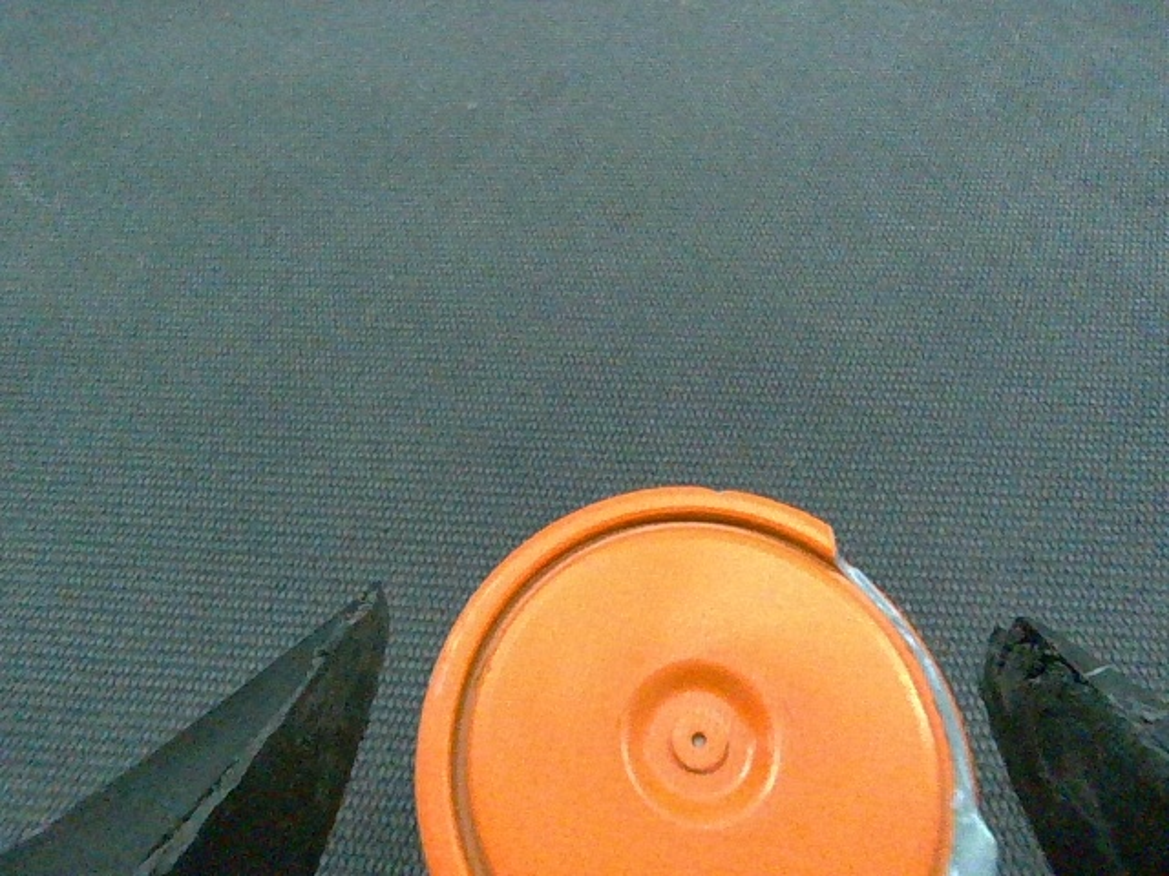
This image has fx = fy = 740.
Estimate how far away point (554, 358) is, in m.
0.180
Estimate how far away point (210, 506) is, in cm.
16.1
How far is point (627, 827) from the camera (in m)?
0.067
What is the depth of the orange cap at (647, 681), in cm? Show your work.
Real size ≈ 5.0 cm
Edges: (431, 681), (928, 681)
Size in the image = 928 - 431 = 497 px
Distance from the camera = focal length × real size / size in the image = 740 × 5.0 / 497 = 7.4 cm
